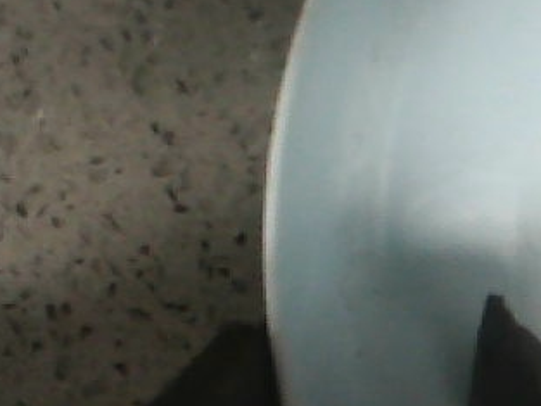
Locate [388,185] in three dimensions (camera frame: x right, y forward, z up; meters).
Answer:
(0.017, 0.122, 0.003)

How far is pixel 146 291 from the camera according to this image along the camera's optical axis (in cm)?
12.8

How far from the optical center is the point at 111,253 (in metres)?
0.13

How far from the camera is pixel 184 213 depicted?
0.13 m

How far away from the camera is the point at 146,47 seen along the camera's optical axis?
126 millimetres

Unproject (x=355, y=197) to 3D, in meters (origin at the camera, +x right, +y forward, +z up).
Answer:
(0.012, 0.121, 0.001)

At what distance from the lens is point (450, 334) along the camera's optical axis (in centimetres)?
12.3

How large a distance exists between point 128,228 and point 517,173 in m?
0.06

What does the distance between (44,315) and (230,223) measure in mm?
30

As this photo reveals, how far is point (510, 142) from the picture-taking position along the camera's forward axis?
0.12 meters

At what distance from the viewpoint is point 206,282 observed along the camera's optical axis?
5.00 inches

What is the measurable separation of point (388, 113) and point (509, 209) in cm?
2.3

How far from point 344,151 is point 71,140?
4.0 centimetres

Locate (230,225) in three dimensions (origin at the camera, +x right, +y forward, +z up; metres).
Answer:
(-0.006, 0.126, -0.003)

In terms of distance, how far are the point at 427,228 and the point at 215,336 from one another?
0.113ft

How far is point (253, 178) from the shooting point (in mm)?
126

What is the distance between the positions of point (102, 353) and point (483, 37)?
7.2 centimetres

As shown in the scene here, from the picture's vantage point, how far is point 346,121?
0.393 feet
